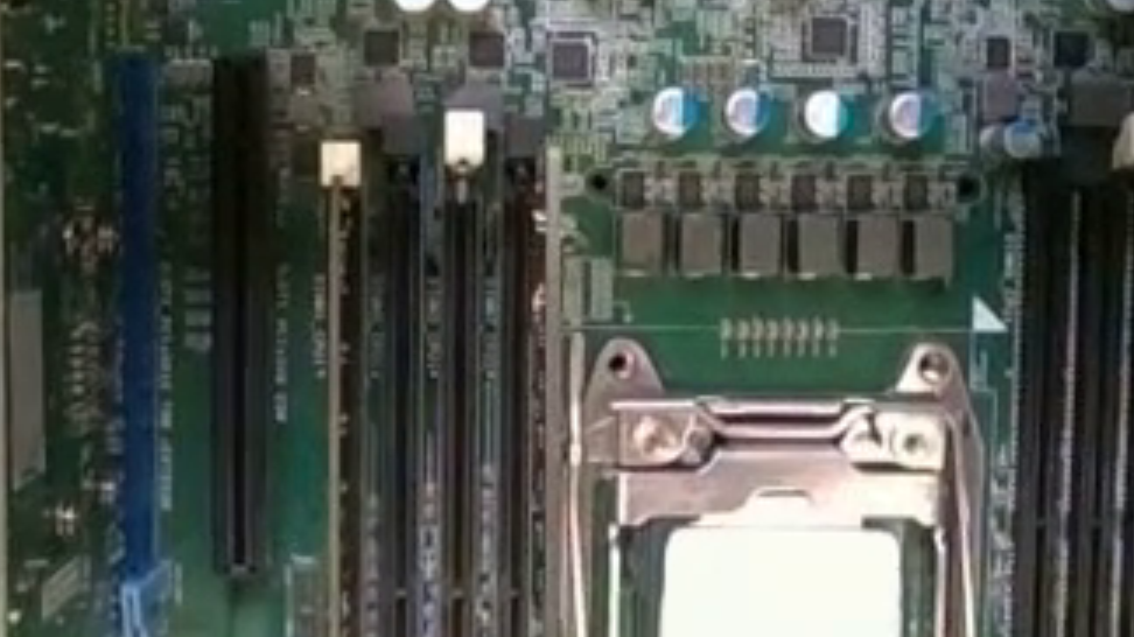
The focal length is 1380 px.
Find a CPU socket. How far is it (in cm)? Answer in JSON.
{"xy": [771, 554], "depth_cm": 24.4}
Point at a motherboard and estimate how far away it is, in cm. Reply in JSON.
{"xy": [785, 362], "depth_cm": 24.7}
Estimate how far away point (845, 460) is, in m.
0.24
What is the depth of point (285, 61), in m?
0.24
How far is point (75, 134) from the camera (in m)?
0.20
